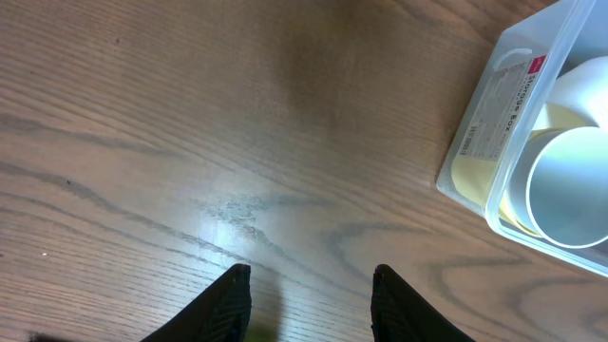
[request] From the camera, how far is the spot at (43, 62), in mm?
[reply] 251 millimetres
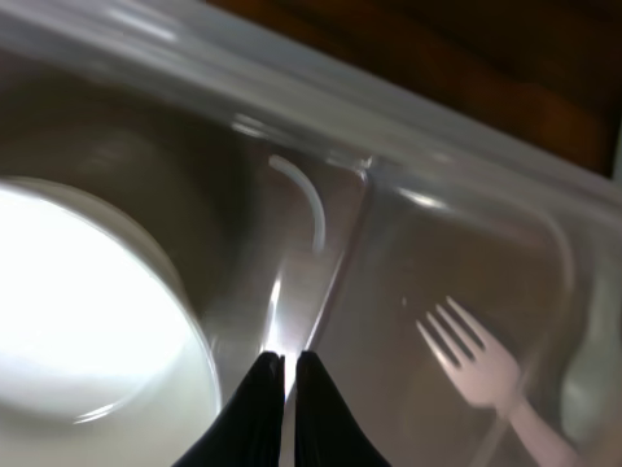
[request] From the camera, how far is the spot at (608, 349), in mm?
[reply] 198 millimetres
